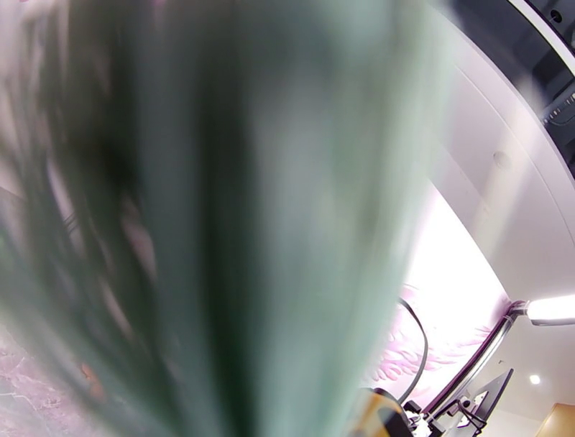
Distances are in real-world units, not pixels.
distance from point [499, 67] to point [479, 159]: 0.496 m
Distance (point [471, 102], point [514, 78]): 0.329 m
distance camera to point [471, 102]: 0.925 m
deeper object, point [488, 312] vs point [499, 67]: Point [499, 67]
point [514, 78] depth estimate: 0.877 m
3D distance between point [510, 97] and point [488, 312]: 0.907 m
